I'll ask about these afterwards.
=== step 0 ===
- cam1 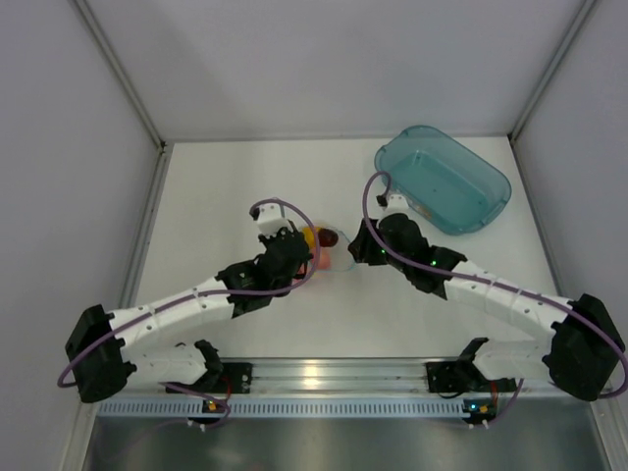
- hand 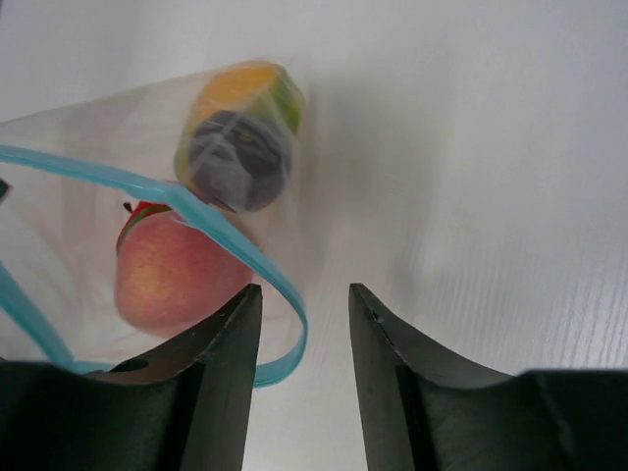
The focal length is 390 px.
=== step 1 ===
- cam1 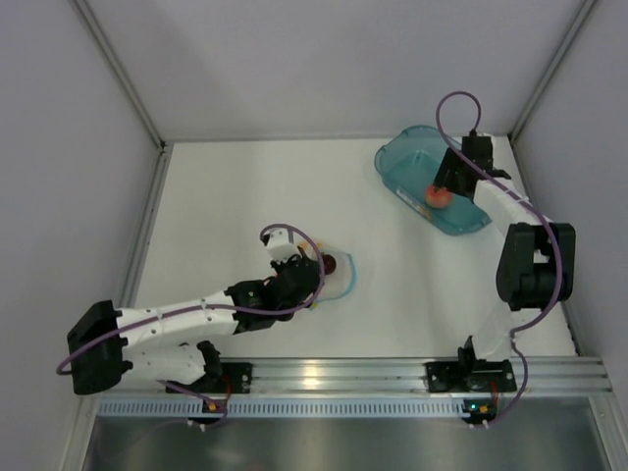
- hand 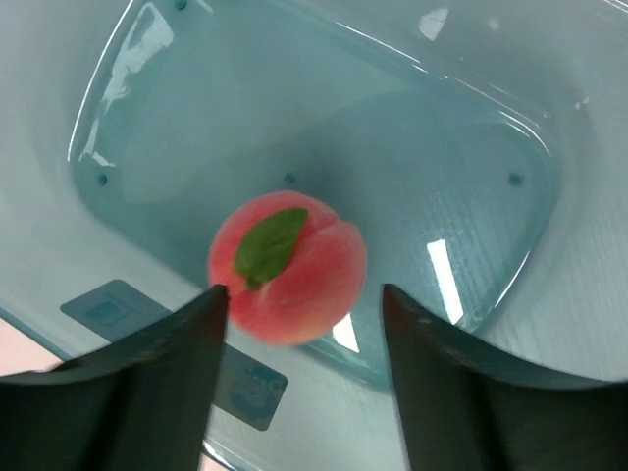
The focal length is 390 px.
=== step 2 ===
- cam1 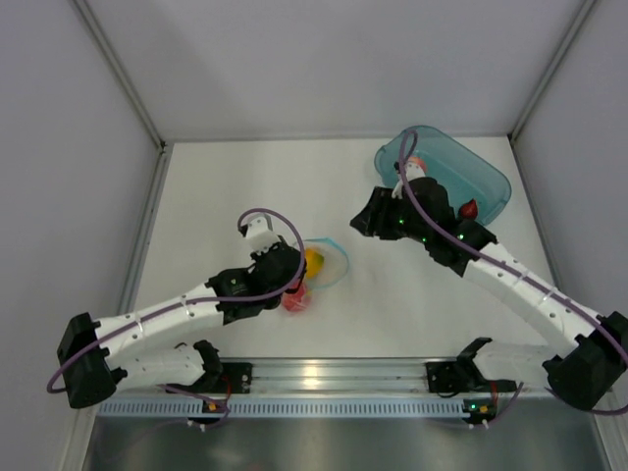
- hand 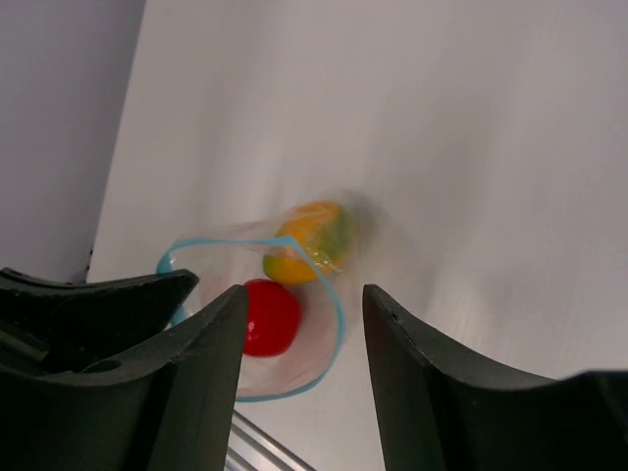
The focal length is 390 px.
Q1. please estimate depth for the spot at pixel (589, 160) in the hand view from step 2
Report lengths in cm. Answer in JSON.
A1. {"answer_cm": 28.6}

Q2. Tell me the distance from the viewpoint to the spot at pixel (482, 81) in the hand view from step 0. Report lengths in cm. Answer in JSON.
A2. {"answer_cm": 25.2}

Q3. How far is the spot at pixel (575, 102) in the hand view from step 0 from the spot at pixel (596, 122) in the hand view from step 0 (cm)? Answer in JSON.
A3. {"answer_cm": 1.7}

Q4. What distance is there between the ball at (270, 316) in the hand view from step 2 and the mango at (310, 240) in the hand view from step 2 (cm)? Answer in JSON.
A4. {"answer_cm": 9.2}

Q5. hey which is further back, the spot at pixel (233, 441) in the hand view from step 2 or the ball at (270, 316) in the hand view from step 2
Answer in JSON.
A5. {"answer": "spot at pixel (233, 441) in the hand view from step 2"}

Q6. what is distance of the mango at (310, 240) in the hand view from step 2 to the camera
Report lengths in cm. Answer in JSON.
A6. {"answer_cm": 33.0}

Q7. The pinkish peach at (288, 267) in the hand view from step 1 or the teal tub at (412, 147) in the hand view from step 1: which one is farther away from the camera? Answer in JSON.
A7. {"answer": "teal tub"}

